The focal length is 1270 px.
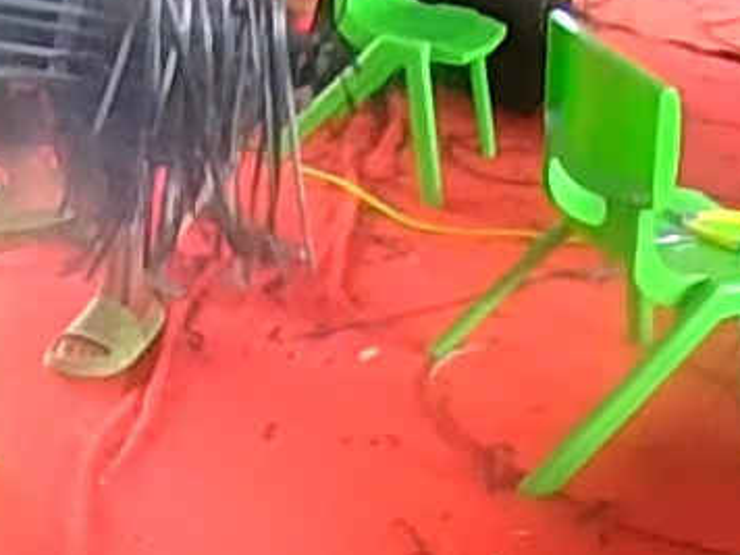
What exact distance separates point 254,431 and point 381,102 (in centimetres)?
130.9

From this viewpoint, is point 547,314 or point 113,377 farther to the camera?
point 547,314

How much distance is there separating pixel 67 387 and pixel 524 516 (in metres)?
0.629

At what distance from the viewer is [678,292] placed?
1579 mm

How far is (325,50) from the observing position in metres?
1.951

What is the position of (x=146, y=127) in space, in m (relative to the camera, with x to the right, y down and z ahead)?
(-0.235, -0.157, 1.326)

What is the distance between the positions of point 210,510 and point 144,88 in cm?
50.5

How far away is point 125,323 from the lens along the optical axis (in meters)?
1.749

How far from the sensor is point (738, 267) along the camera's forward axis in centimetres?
167.3

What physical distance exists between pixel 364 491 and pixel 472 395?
319mm

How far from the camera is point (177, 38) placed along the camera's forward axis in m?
1.317

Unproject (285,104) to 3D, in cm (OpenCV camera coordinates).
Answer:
(-9.8, -19.9, 147.2)

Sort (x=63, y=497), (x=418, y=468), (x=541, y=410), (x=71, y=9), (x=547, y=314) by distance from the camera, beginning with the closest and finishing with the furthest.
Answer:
(x=71, y=9), (x=63, y=497), (x=418, y=468), (x=541, y=410), (x=547, y=314)

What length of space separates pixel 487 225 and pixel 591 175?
2.507 feet

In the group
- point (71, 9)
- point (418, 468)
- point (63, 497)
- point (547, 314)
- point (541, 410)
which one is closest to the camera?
point (71, 9)

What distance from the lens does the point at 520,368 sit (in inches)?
75.79

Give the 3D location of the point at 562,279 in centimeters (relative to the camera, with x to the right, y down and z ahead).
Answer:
(32.1, 0.4, 214.9)

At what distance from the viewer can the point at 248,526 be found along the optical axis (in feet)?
4.818

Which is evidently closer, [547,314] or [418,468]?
[418,468]

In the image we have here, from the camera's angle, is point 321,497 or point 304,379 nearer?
point 321,497

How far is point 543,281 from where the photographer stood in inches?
84.24

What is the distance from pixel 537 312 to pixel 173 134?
875mm

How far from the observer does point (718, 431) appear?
1744mm
